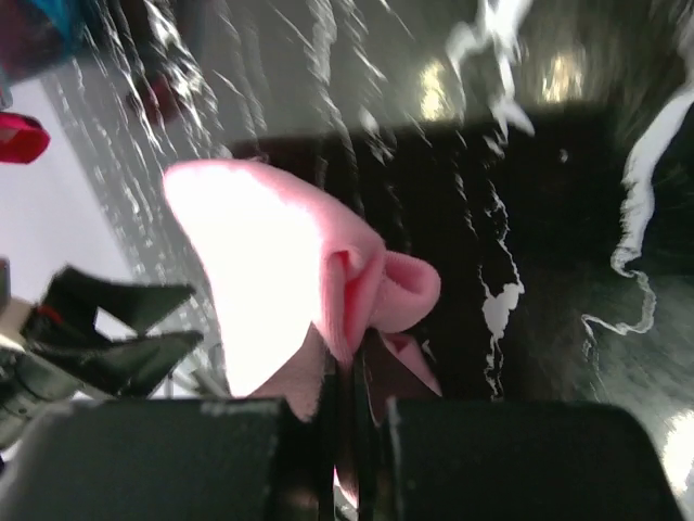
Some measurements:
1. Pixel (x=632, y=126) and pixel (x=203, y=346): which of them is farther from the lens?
That would be pixel (x=203, y=346).
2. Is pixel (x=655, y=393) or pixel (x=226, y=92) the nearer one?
Pixel (x=655, y=393) is nearer.
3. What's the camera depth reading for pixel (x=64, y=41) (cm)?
Roughly 35.1 cm from the viewpoint.
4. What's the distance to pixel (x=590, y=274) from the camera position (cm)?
12.4 cm from the camera.
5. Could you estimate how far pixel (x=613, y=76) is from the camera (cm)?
9.7 cm from the camera.
